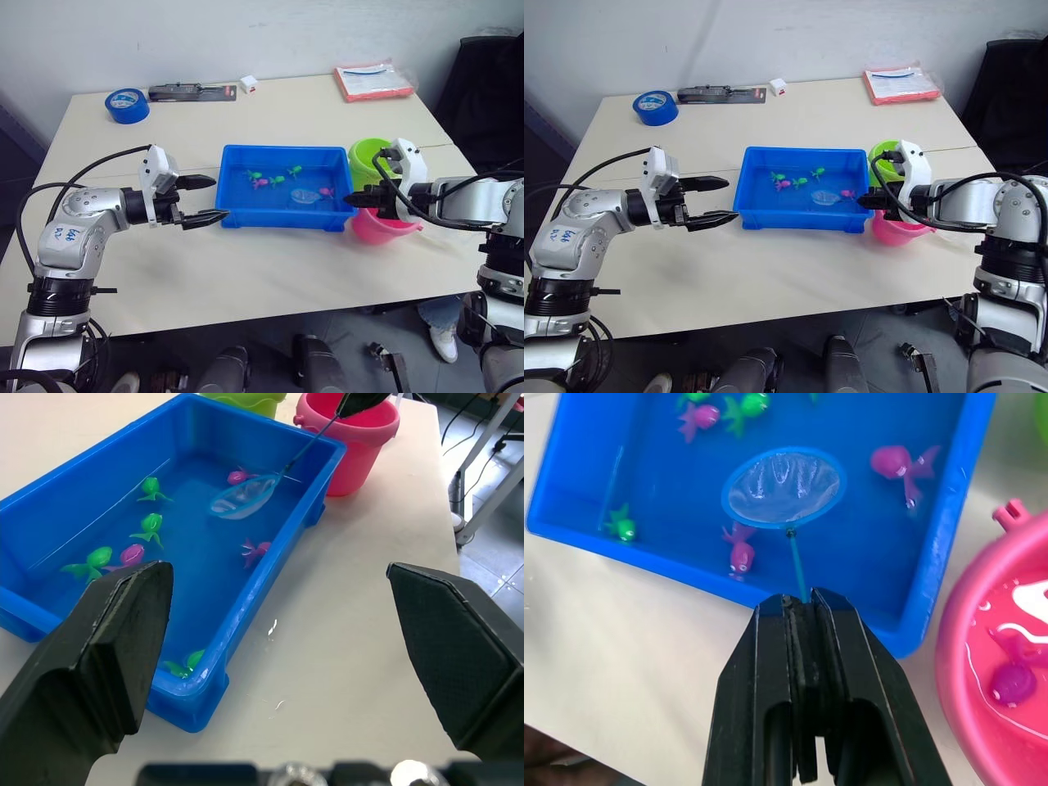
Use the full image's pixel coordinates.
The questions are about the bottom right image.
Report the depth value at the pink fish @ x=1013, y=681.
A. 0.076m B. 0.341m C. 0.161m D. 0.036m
C
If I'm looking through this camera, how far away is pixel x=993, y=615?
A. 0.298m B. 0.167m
B
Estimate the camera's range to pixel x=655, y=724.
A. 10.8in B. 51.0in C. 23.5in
A
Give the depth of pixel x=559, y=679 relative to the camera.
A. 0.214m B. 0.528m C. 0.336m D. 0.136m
C
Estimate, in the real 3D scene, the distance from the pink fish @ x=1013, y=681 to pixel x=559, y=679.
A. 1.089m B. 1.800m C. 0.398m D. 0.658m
C
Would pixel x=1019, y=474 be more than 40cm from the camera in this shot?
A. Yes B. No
B
